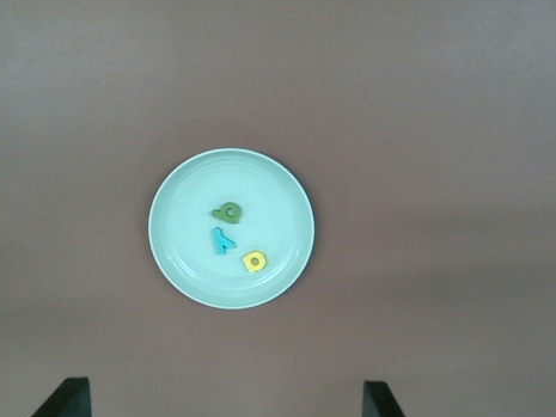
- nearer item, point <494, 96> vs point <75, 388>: point <75, 388>
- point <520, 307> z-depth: 608 millimeters
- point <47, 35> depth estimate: 527 millimeters
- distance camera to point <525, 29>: 540 millimeters
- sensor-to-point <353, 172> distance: 568 millimeters
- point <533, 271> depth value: 599 millimeters
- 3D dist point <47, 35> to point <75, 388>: 510 millimeters
